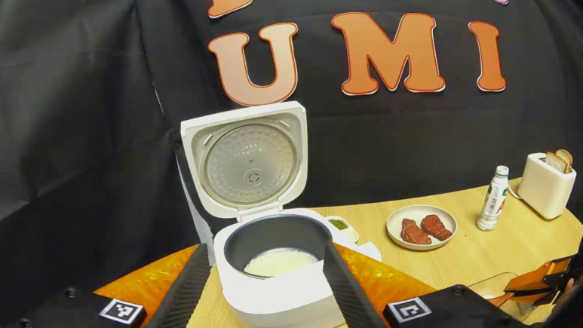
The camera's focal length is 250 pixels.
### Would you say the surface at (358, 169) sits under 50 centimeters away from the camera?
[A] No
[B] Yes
A

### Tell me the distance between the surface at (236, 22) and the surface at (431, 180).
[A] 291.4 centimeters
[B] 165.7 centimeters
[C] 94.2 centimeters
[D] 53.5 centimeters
C

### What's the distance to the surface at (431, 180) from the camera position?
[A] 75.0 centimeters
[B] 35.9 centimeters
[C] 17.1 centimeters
A

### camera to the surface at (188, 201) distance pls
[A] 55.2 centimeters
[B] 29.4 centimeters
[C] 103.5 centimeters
C

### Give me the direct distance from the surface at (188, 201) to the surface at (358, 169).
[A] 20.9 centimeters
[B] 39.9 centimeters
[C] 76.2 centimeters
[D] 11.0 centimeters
C

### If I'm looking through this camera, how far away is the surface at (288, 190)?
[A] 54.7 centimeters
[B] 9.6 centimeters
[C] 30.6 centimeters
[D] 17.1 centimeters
A

